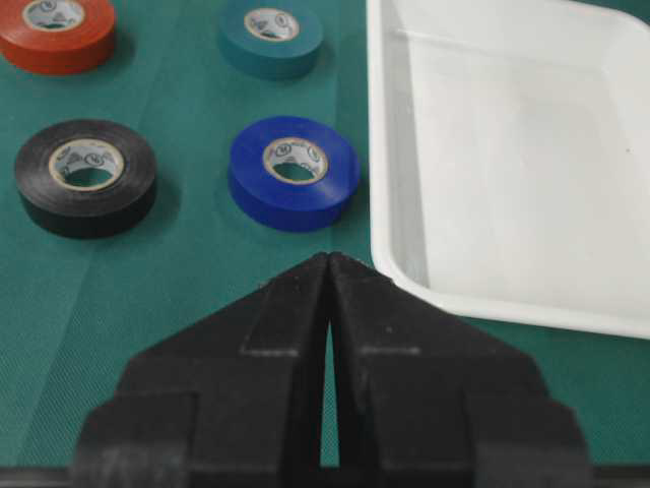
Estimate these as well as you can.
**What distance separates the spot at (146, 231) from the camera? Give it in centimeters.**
It's 34.9 cm away.

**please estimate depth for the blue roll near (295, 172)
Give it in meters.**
Maybe 0.394 m.

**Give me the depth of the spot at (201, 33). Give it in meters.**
Estimated at 0.461 m.

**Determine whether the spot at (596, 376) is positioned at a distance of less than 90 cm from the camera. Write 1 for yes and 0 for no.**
1

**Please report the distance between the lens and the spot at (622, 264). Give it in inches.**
Approximately 15.7 in.

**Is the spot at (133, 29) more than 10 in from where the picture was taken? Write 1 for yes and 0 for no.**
1

